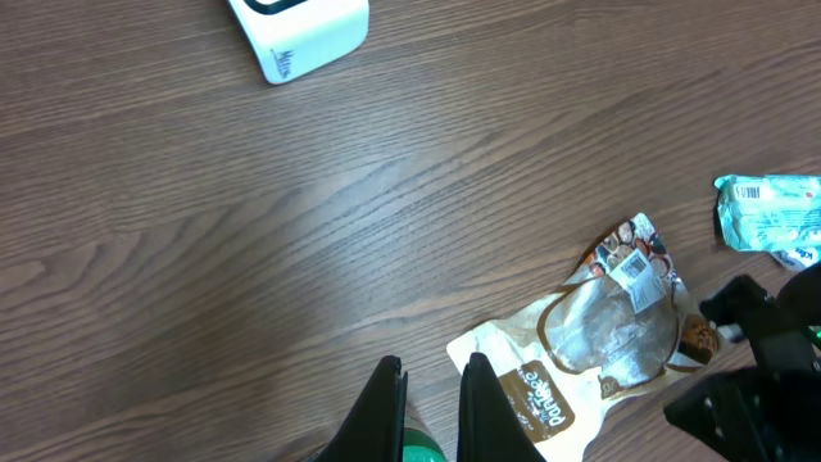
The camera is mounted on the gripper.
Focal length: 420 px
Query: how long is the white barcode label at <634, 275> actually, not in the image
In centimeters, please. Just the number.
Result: 4.8
